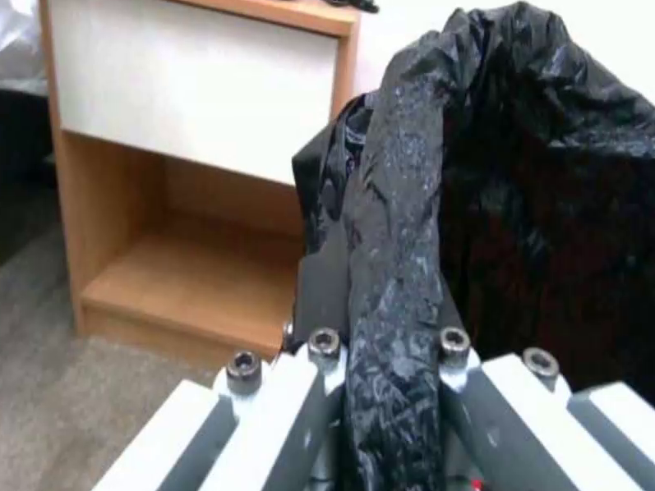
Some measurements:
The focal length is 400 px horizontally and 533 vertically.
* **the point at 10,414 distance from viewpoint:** 54.8cm
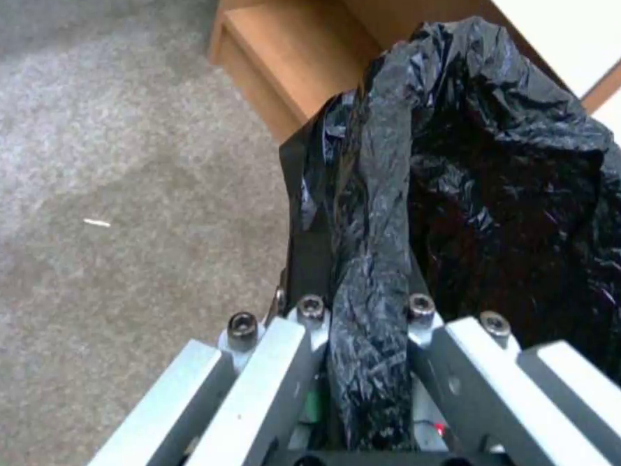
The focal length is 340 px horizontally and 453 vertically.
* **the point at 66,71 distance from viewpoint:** 39.5cm
